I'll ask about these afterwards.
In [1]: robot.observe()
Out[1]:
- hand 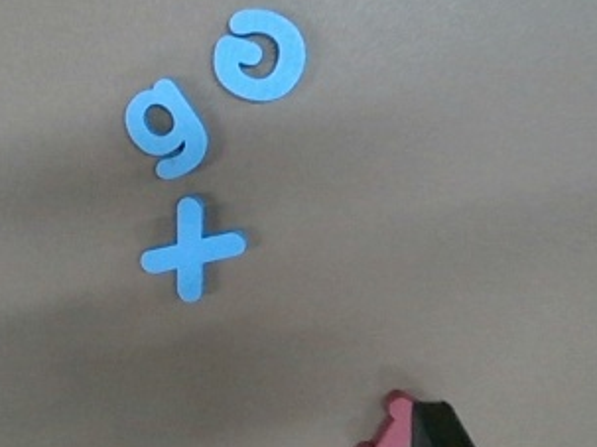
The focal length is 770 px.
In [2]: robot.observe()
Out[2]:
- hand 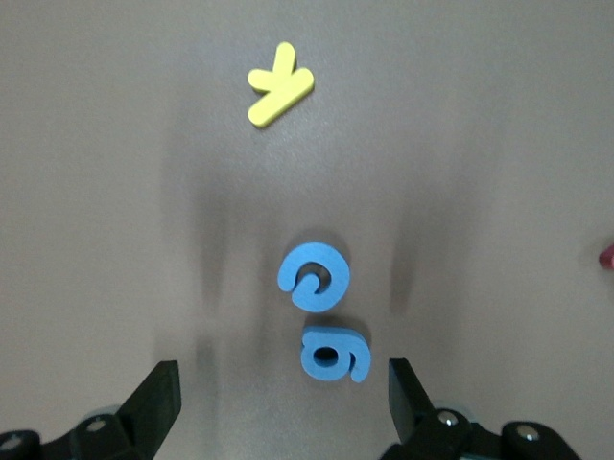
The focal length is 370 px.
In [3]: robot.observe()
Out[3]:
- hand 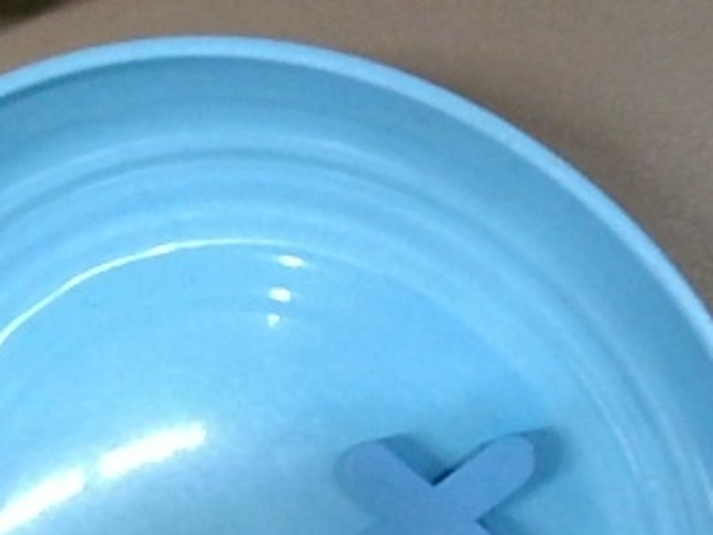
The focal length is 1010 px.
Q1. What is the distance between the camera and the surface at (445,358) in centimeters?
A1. 17.4

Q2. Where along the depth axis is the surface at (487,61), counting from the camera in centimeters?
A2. 18.1

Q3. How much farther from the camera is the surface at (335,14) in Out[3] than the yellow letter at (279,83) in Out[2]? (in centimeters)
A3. 2.9

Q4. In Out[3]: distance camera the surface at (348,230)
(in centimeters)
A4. 17.7

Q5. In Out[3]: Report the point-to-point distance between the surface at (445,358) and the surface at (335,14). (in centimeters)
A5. 6.5

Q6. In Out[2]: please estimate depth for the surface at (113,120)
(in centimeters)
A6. 16.8

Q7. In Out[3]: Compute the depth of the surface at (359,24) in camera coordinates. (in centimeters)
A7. 18.7

